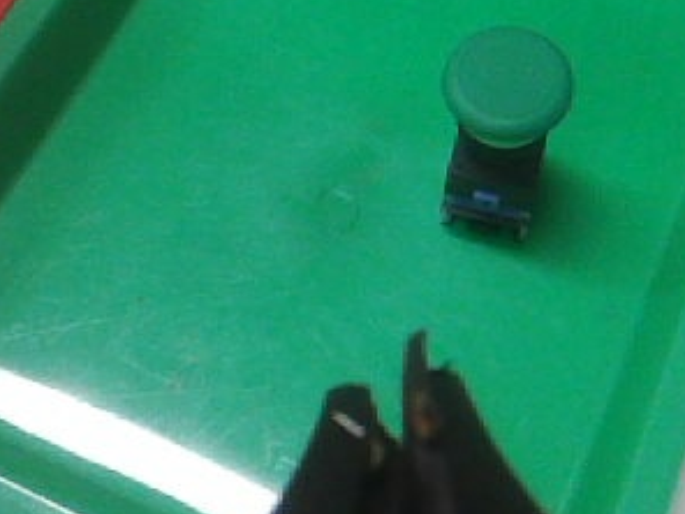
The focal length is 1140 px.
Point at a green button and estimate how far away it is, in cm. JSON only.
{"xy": [505, 82], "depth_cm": 32.8}
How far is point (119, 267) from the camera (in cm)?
38.3
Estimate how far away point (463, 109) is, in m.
0.326
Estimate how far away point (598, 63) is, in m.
0.420
